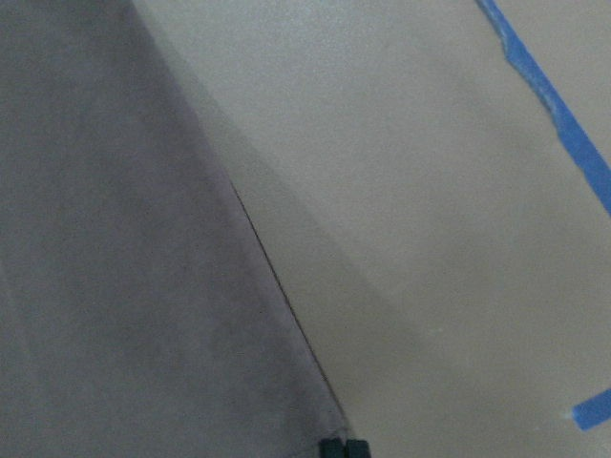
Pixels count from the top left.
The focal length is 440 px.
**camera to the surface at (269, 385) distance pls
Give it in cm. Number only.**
18.4

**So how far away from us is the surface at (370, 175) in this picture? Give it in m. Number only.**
0.198

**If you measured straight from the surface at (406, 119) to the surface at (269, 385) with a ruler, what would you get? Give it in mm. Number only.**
129

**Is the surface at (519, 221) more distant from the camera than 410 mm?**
no

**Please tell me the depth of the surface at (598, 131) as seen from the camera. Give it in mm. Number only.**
183

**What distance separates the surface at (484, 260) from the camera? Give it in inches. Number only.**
7.4

